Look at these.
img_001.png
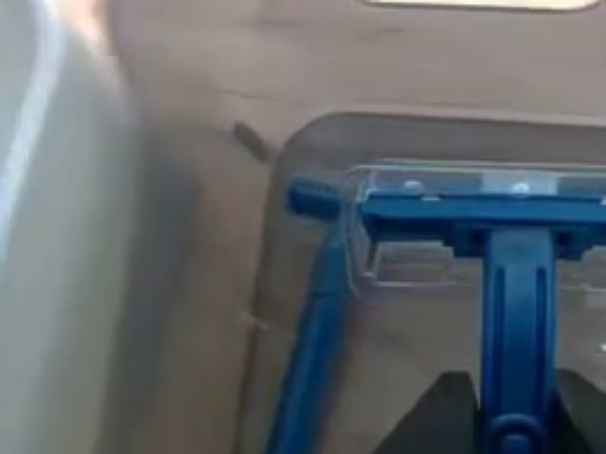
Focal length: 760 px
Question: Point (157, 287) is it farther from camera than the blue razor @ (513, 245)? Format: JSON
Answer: {"estimate": true}

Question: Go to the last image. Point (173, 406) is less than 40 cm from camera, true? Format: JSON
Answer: {"estimate": true}

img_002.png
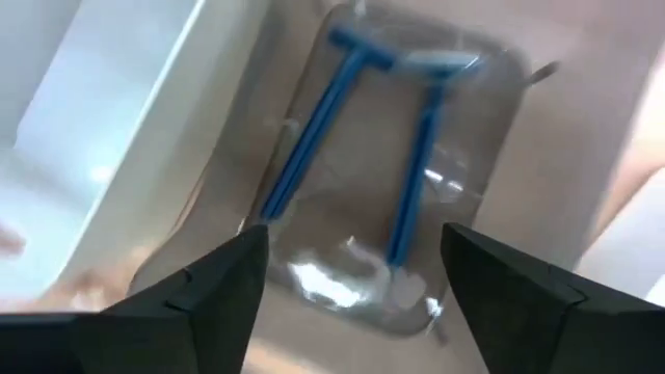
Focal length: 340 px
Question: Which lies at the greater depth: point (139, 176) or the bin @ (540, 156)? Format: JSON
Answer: {"estimate": "bin @ (540, 156)"}

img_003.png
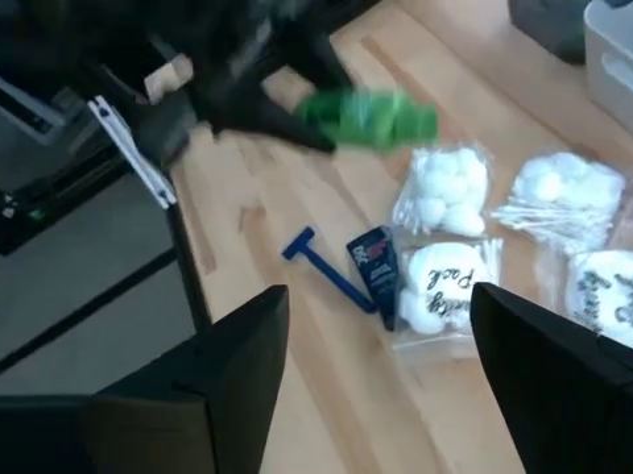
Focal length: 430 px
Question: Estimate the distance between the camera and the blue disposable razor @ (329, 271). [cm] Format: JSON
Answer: {"estimate_cm": 40.0}

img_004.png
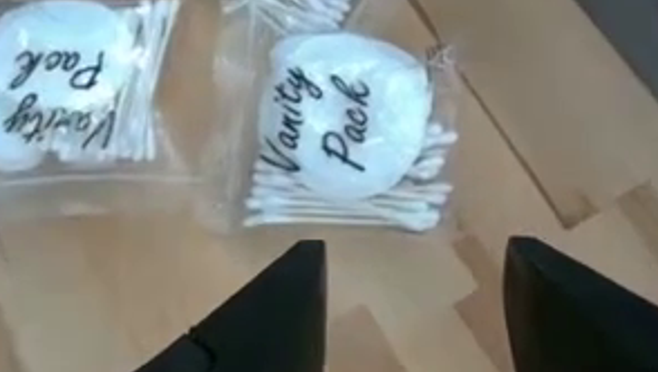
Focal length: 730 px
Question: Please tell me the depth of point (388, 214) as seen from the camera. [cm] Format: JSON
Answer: {"estimate_cm": 30.1}

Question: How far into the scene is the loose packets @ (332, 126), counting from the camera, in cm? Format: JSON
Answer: {"estimate_cm": 29.4}

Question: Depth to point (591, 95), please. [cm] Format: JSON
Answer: {"estimate_cm": 31.6}

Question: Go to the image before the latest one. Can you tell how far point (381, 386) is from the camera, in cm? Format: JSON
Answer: {"estimate_cm": 34.3}

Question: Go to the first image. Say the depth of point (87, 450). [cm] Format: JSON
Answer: {"estimate_cm": 20.1}

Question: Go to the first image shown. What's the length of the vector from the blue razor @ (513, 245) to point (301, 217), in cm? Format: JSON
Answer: {"estimate_cm": 12.7}

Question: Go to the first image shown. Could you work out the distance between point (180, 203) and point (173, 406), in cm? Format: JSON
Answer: {"estimate_cm": 5.7}

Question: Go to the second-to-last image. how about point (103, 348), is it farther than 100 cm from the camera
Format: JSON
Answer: {"estimate": true}

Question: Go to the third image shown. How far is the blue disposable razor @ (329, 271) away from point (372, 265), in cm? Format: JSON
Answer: {"estimate_cm": 4.4}

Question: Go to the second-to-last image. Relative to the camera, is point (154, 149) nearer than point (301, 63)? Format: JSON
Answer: {"estimate": true}

